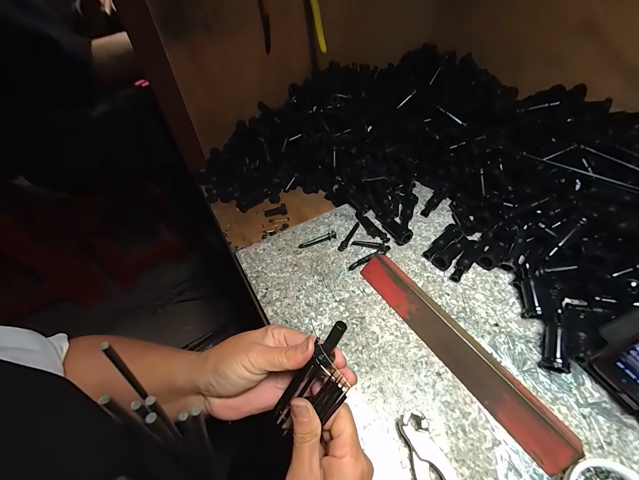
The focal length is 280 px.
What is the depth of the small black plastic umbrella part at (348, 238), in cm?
42.8
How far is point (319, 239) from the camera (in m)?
0.42
